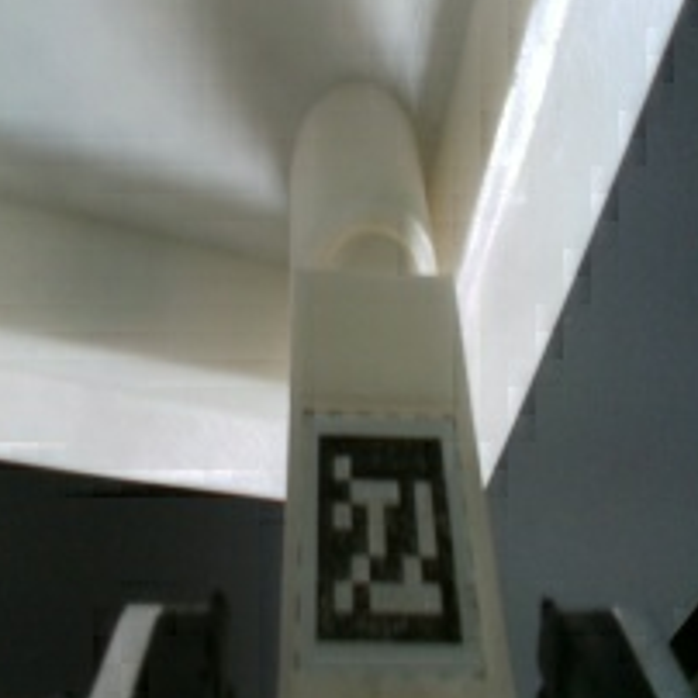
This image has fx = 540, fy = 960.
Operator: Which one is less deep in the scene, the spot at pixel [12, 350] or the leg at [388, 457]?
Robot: the leg at [388, 457]
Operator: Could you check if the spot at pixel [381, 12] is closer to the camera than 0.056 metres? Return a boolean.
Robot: false
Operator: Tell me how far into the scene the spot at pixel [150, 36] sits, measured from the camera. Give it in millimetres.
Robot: 119 millimetres
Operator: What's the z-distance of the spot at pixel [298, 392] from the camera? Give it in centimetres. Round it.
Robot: 9 centimetres
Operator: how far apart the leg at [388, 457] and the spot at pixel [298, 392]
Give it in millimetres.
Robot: 16 millimetres
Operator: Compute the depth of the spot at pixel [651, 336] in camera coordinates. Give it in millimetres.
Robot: 174 millimetres
